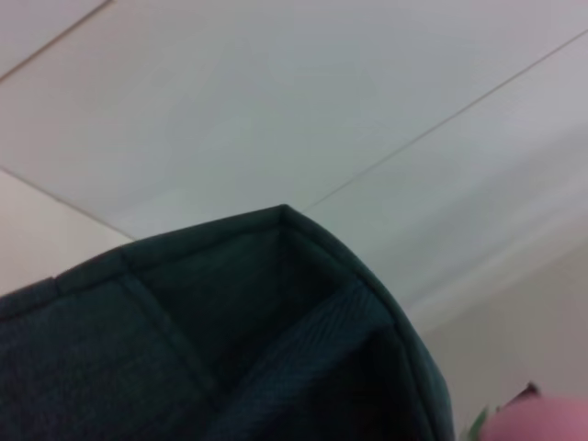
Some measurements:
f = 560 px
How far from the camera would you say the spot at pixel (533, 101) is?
The depth is 71.7 centimeters.

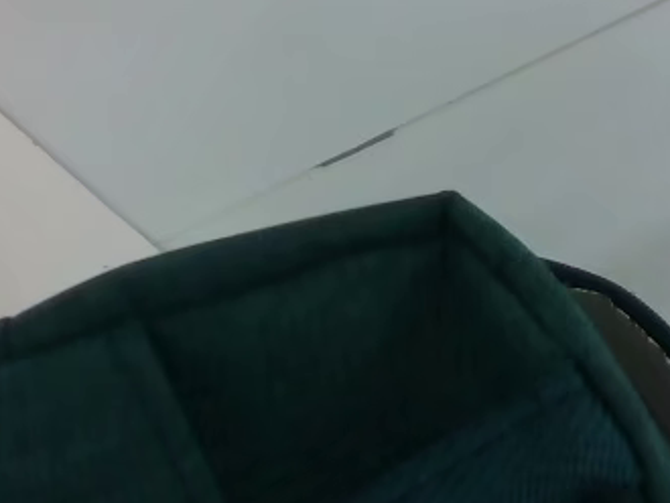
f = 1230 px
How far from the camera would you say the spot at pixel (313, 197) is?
The depth is 69.4 centimeters.

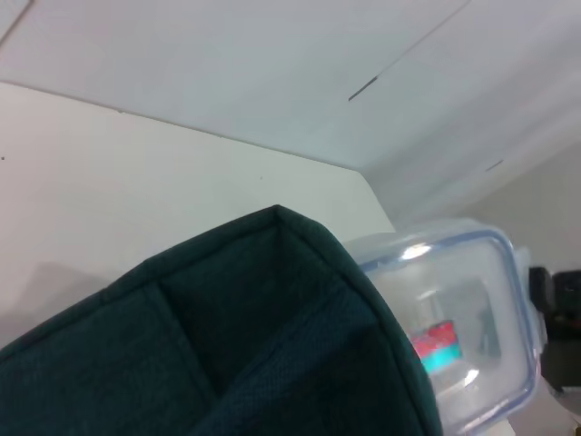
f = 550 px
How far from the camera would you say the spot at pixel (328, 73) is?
The depth is 56.7 centimeters.

